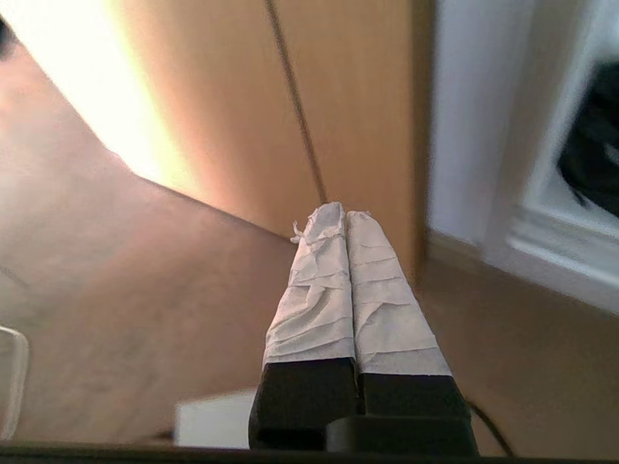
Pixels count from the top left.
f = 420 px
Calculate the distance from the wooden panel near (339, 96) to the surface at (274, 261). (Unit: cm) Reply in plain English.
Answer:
Straight-line distance, the wooden panel near (339, 96) to the surface at (274, 261): 47.1 centimeters.
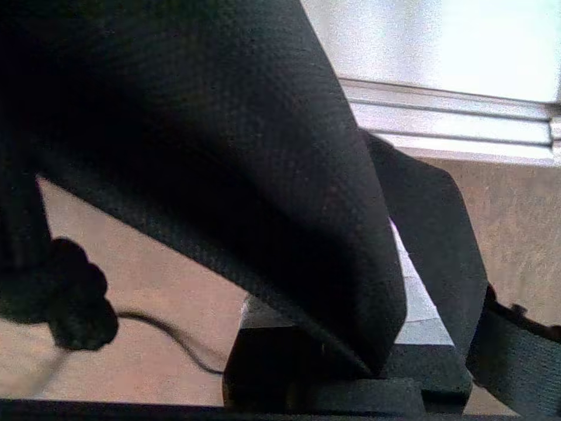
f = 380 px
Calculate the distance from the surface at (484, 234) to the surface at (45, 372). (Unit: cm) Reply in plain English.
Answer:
Straight-line distance, the surface at (484, 234) to the surface at (45, 372): 78.9 centimeters.
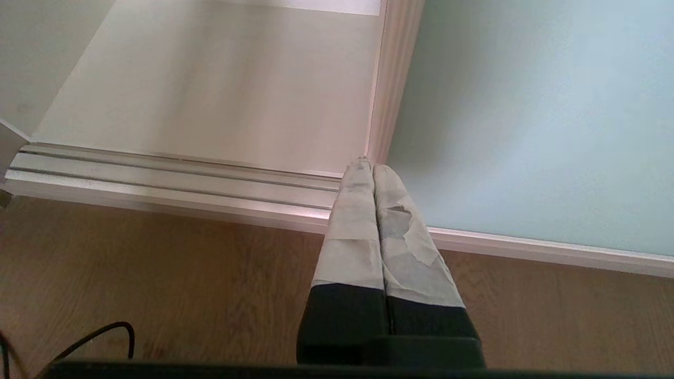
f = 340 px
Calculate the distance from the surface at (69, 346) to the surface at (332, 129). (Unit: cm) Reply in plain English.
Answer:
Straight-line distance, the surface at (69, 346) to the surface at (332, 129): 63.9 centimeters.
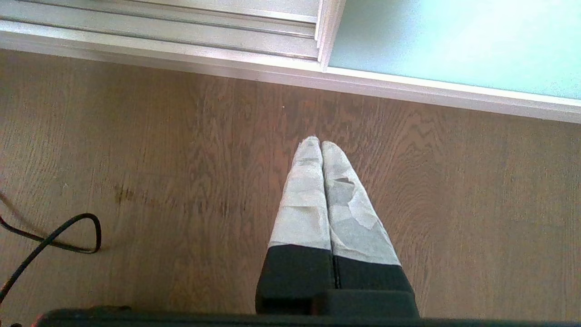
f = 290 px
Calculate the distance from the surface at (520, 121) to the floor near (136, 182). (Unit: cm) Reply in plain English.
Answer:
Straight-line distance, the surface at (520, 121) to the floor near (136, 182): 78.8 centimeters.
